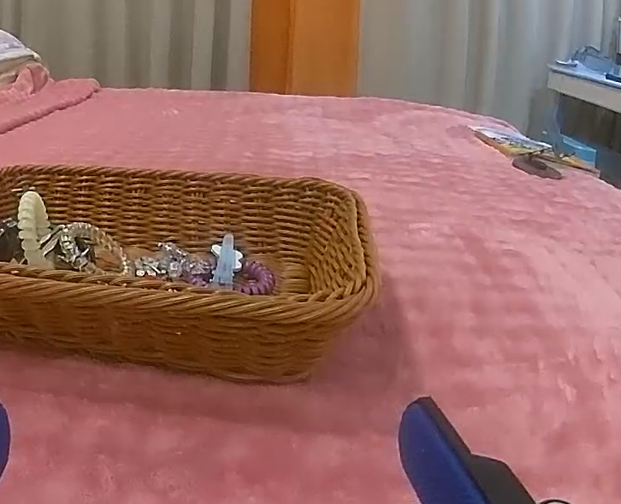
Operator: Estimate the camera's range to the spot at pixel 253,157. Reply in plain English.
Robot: By my estimate, the spot at pixel 253,157 is 0.685 m from the camera.
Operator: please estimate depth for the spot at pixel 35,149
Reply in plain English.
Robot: The distance from the camera to the spot at pixel 35,149 is 0.682 m.
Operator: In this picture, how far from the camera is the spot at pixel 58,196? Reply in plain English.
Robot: From where the picture was taken, the spot at pixel 58,196 is about 0.382 m away.
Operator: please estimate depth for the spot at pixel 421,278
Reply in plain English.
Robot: The image puts the spot at pixel 421,278 at a depth of 0.392 m.
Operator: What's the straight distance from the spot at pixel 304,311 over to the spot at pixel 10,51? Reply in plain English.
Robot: The Euclidean distance from the spot at pixel 304,311 to the spot at pixel 10,51 measures 1.394 m.
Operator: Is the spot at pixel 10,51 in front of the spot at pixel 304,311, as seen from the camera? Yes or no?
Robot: No.
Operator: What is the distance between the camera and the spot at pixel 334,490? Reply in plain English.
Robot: The range from the camera to the spot at pixel 334,490 is 0.199 m.
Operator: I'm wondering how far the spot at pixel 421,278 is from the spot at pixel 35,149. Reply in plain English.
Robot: The direct distance between the spot at pixel 35,149 and the spot at pixel 421,278 works out to 0.586 m.
